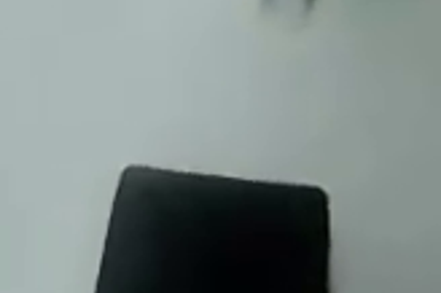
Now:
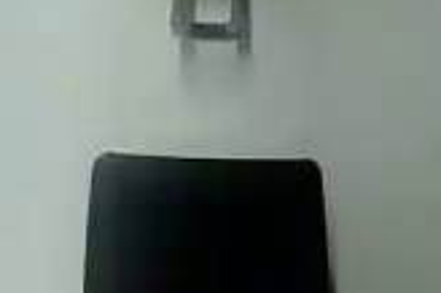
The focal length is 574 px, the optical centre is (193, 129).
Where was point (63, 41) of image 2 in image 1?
[131, 72]
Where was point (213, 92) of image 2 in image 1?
[261, 138]
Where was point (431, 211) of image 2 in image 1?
out of view
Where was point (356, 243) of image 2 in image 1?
[373, 291]
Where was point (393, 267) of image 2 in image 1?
out of view
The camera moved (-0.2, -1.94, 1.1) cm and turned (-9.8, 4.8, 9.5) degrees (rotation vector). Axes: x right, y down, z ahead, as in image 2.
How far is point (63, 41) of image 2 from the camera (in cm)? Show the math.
In image 1: (131, 72)
Lens distortion: small
Without the rotation = (131, 72) rotated by (9.8, -4.8, -9.5) degrees = (62, -15)
Parallax in y = -15 − 41 = -56 px
Pixels from centre = -15 − 129 = -144 px
Depth = (focal length × move down − pixels from centre × move ahead) ÷ parallax = (574 × (-1.94) − (-144) × 1.1) ÷ (-56) = (-1113.56 − (-158.4)) ÷ (-56) = -955.16 ÷ (-56) = 17.1 cm
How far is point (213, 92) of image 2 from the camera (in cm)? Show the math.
In image 1: (261, 138)
Lens distortion: small
Without the rotation = (261, 138) rotated by (9.8, -4.8, -9.5) degrees = (206, 32)
Parallax in y = 32 − 92 = -60 px
Pixels from centre = 32 − 129 = -97 px
Depth = (focal length × move down − pixels from centre × move ahead) ÷ parallax = (574 × (-1.94) − (-97) × 1.1) ÷ (-60) = (-1113.56 − (-106.7)) ÷ (-60) = -1006.86 ÷ (-60) = 16.8 cm
